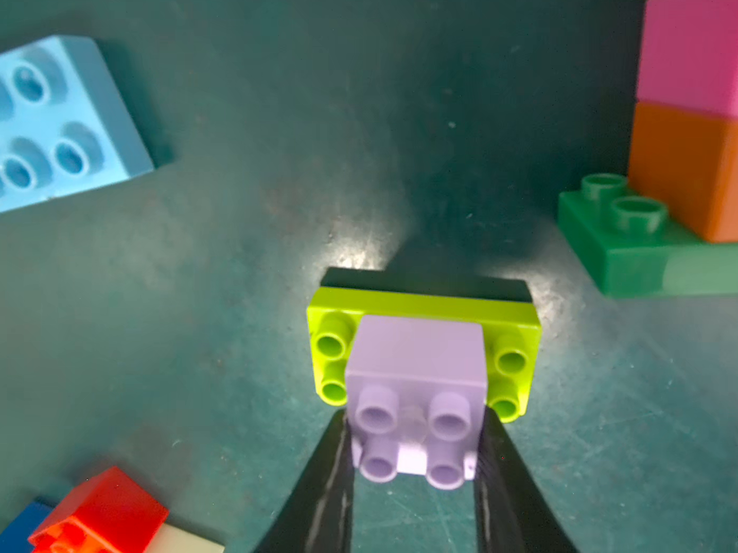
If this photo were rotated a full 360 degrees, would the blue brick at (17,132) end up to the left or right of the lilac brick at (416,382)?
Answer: left
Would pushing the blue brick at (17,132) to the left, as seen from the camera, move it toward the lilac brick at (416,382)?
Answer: no
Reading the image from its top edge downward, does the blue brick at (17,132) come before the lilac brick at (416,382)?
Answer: yes
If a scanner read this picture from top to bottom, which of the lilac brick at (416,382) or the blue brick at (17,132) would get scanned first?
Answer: the blue brick
